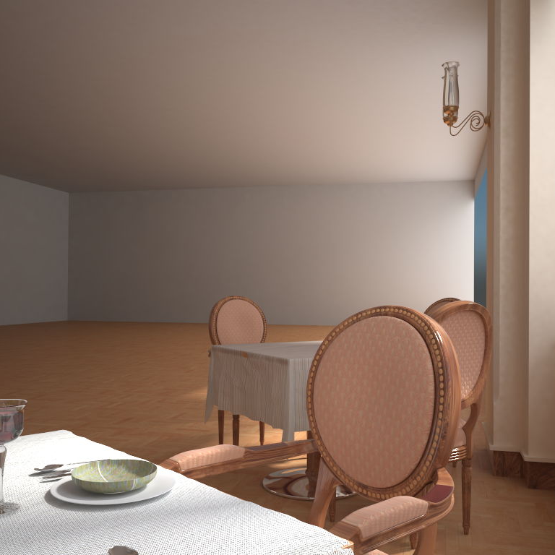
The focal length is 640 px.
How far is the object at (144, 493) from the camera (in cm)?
90.3
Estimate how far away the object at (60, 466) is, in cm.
101.2
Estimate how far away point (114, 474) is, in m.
0.89
